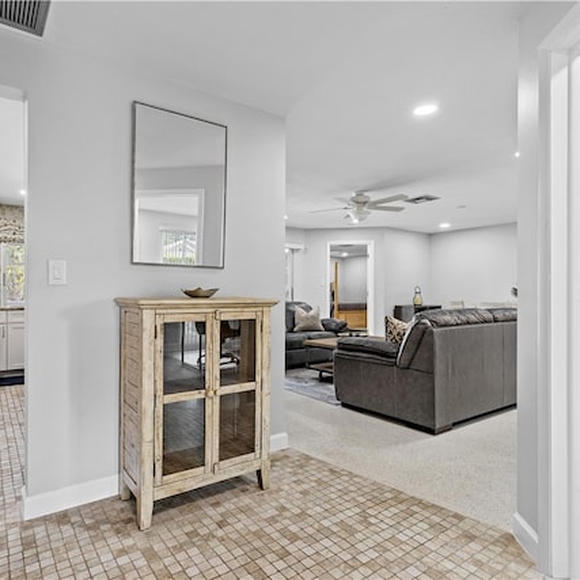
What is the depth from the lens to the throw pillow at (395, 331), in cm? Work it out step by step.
Edge pixels: (395, 317), (395, 344)
Actual span across the line of sight ≈ 23.9 cm
Span in pixels = 344 − 317 = 27 px
Focal length ≈ 410 px
Distance from the camera = focal length × actual span / span in pixels = 410 × 23.9 / 27 = 362.9 cm
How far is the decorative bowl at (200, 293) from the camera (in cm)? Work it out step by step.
Edge pixels: (182, 289), (218, 291)
Actual span across the line of sight ≈ 20.0 cm
Span in pixels = √((218 − 182)² + (291 − 289)²) = 36 px
Distance from the camera = focal length × actual span / span in pixels = 410 × 20.0 / 36 = 227.8 cm
